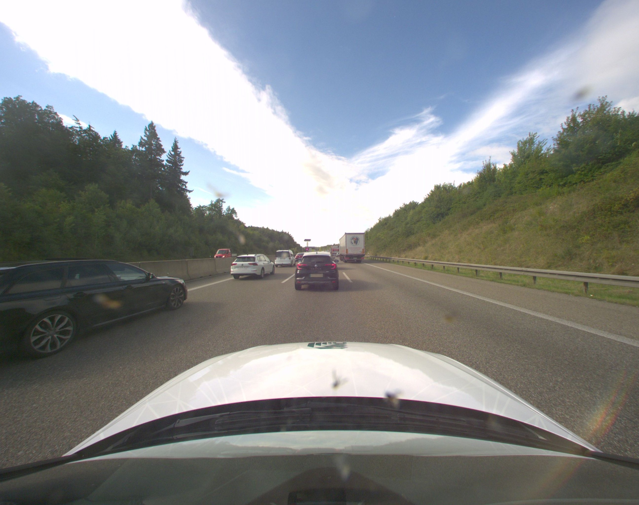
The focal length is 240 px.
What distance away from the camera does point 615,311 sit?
5.74 meters

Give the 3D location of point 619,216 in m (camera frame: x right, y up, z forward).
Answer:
(16.04, 1.85, 12.99)

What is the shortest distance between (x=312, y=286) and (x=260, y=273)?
216 inches

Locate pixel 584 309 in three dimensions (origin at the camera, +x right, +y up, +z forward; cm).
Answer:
(650, -143, 596)

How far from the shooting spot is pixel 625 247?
435 inches

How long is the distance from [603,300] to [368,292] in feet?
22.6

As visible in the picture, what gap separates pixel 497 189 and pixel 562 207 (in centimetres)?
1494

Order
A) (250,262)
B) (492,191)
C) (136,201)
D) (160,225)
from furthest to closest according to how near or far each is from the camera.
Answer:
(136,201) > (160,225) > (492,191) > (250,262)

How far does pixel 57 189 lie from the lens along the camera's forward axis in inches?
1682

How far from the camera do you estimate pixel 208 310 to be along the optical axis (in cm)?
650

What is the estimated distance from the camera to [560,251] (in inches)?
495

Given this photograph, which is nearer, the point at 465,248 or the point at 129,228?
the point at 465,248

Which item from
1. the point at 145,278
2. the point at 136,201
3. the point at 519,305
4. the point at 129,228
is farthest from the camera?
the point at 136,201

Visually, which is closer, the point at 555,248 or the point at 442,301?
the point at 442,301

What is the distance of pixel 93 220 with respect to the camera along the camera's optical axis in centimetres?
3125

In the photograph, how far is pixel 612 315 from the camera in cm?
540

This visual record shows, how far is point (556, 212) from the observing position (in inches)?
741

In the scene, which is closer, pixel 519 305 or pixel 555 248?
pixel 519 305

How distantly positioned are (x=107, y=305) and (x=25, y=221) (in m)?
32.8

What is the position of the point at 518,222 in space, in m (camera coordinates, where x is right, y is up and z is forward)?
(18.01, 2.64, 22.16)

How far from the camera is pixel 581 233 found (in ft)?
45.4

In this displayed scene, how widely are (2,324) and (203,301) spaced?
180 inches

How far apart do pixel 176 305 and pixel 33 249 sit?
3161cm
